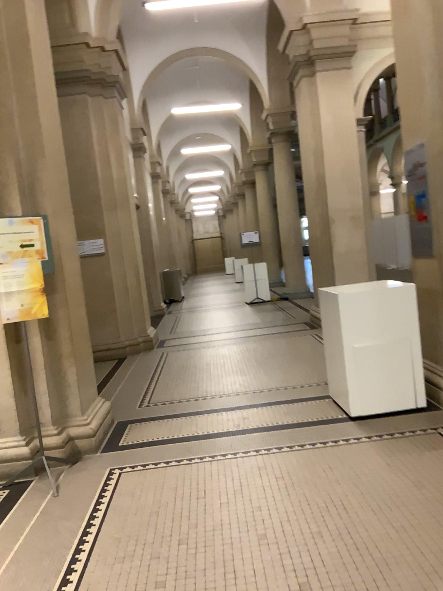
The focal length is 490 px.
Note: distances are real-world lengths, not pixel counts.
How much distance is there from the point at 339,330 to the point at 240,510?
5.48 feet

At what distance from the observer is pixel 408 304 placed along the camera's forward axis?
150 inches

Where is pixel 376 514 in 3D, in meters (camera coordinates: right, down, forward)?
(0.78, 1.12, 2.51)

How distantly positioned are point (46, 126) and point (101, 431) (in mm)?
2395

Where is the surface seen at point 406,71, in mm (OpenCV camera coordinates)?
(1471, -1778, 3961)

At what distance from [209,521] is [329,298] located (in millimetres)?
1951

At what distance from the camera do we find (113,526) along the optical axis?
8.79ft

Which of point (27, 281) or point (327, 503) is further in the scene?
point (27, 281)

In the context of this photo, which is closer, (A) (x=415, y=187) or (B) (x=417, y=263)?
(A) (x=415, y=187)

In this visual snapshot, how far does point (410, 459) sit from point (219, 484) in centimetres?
120

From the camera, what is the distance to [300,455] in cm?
332

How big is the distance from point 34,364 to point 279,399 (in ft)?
6.99

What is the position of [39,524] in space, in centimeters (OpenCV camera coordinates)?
(-103, 130, 279)

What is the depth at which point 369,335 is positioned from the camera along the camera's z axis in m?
3.81

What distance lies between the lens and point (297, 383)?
4891 mm

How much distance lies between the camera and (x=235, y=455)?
3.43 m

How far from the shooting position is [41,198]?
3711 millimetres

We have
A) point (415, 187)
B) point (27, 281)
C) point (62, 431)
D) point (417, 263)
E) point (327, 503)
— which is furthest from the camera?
point (417, 263)

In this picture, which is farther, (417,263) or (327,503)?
(417,263)

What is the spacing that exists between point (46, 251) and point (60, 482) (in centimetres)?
163

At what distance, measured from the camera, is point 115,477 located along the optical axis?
3271 mm

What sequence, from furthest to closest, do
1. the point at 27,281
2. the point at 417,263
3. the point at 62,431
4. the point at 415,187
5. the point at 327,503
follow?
1. the point at 417,263
2. the point at 415,187
3. the point at 62,431
4. the point at 27,281
5. the point at 327,503

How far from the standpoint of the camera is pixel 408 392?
3.87 meters
